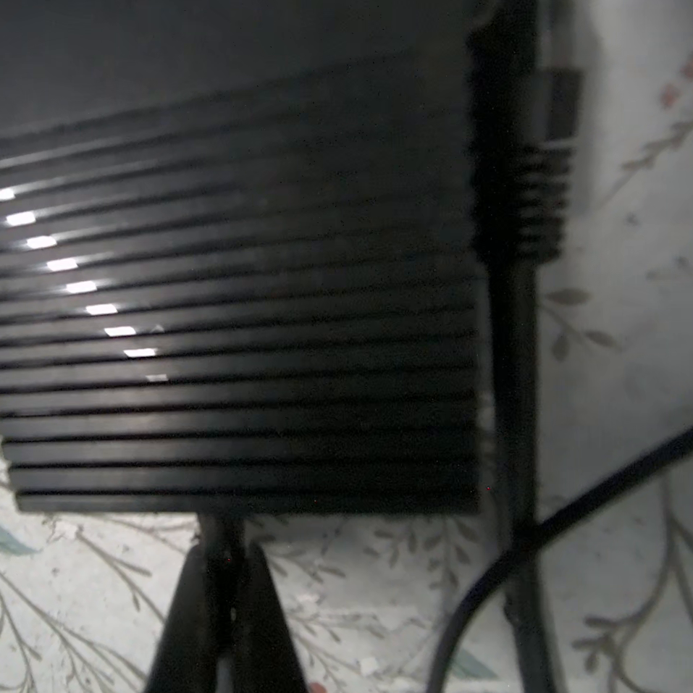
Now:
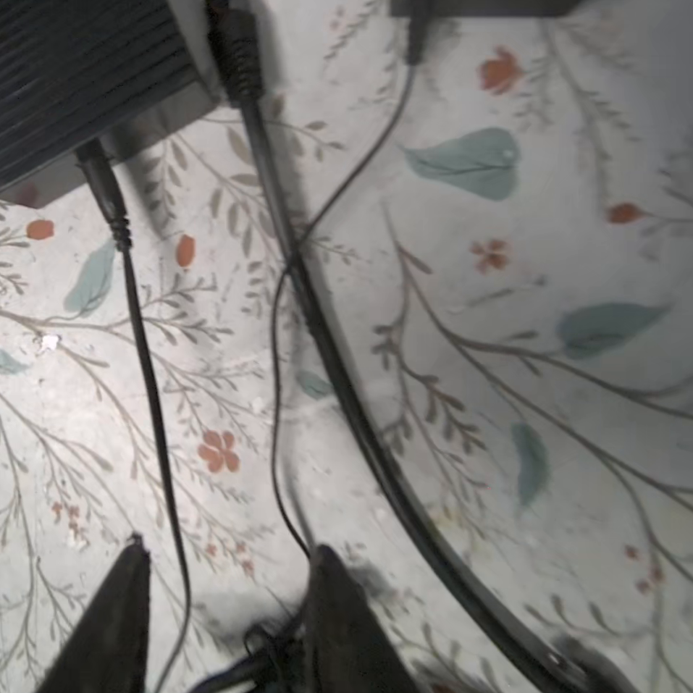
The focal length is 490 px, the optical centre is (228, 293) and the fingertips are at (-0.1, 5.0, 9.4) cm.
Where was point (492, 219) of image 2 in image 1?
out of view
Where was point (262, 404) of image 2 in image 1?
[376, 666]
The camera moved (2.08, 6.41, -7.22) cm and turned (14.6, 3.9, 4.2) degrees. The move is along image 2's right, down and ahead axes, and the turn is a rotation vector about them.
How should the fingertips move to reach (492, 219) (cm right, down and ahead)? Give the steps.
Match in image 1: out of view, so can't triangulate
Depth ≈ 14.6 cm
Right of the camera = (x - centre x) * depth / focal length = (492 - 228) * 14.6 / 490 = 7.9 cm
Down from the camera = (y - centre y) * depth / focal length = (219 - 293) * 14.6 / 490 = -2.2 cm
Offset = (right, down, depth) - fingertips = (7.9, -2.2, 14.6) - (-0.1, 5.0, 9.4) = (8.0, -7.2, 5.2) cm
Between the fingers? no
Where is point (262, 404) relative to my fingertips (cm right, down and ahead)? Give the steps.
Match in image 1: (376, 666)
Lens distortion: small
With the camera's turn undone = (376, 666) rotated by (-14.6, -3.9, -4.2) degrees = (415, 888)
Parallax in y = 888 - 404 = 484 px
Pixels from centre = 888 - 293 = 595 px
Depth = (focal length * move down - pixels from centre * move ahead) / parallax = (490 * 6.41 - 595 * (-7.22)) / 484 = (3140.9 - (-4295.9)) / 484 = 7436.8 / 484 = 15.4 cm
Right of the camera ≈ 1.1 cm
Down from the camera ≈ 3.3 cm
Offset = (right, down, depth) - fingertips = (1.1, 3.3, 15.4) - (-0.1, 5.0, 9.4) = (1.2, -1.7, 6.0) cm
Between the fingers? no
